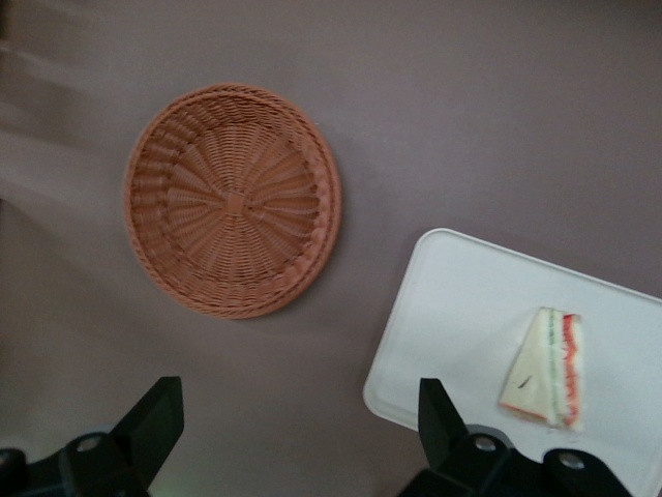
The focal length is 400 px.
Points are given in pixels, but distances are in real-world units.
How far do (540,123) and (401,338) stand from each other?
1.045 ft

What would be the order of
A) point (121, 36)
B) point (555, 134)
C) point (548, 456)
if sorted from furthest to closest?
point (121, 36) → point (555, 134) → point (548, 456)

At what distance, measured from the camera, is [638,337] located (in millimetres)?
484

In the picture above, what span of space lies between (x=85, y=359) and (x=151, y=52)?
0.470 m

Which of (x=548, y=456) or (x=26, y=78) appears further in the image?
(x=26, y=78)

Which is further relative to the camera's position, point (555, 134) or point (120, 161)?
point (120, 161)

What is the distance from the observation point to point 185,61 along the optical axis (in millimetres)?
557

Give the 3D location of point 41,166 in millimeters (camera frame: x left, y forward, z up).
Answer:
(444, 607, 133)

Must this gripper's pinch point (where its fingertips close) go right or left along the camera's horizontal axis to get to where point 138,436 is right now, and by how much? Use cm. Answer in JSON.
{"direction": "left", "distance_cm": 4.4}

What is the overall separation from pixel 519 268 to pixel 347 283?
0.220 meters

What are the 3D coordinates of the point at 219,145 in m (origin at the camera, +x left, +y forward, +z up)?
(0.154, 0.540, 0.146)

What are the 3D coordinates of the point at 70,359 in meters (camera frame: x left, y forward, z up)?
(0.411, 0.622, -0.165)

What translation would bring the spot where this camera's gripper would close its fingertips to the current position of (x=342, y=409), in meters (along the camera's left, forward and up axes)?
(-0.025, 0.391, -0.163)

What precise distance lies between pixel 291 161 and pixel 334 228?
0.118 metres

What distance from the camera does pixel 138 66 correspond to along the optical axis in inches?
22.41

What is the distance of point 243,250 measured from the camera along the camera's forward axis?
54.6 centimetres

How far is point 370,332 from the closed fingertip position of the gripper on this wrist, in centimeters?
38.6

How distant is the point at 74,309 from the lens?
2.016 ft

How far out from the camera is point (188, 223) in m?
0.559

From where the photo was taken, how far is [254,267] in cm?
54.5

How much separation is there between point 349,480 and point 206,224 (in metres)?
0.411

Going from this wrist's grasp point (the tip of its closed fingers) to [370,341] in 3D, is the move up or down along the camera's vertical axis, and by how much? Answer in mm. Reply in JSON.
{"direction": "down", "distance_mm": 65}

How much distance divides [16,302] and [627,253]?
874 mm

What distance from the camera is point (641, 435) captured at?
0.491 m

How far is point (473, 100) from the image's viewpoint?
19.63 inches

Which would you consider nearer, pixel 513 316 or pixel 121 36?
pixel 513 316

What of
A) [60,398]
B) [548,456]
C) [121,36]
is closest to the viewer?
[548,456]
